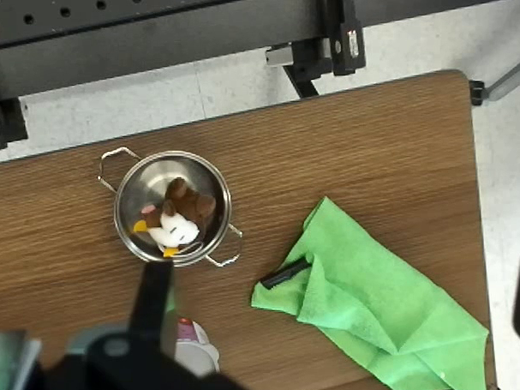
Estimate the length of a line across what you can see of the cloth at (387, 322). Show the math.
Actual size ~ 10.9 cm
Opposite edges: (357, 363), (423, 275)
Size in the image = sqrt((423 - 357)**2 + (363 - 275)**2) = 110 px
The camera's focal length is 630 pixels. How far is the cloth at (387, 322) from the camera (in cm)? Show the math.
Distance from the camera = focal length * actual size / size in the image = 630 * 10.9 / 110 = 62.4 cm
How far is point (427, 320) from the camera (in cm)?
61.7
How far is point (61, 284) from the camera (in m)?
0.566
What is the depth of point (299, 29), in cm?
49.6
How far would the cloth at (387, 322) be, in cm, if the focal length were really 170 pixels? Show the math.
Distance from the camera = focal length * actual size / size in the image = 170 * 10.9 / 110 = 16.8 cm
